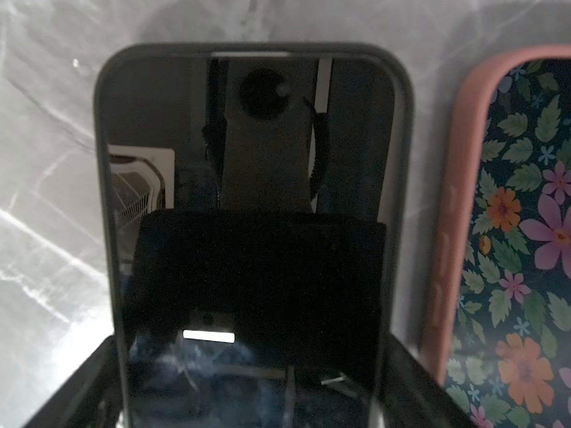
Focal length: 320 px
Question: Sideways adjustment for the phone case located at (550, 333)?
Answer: 9.0 cm to the right or so.

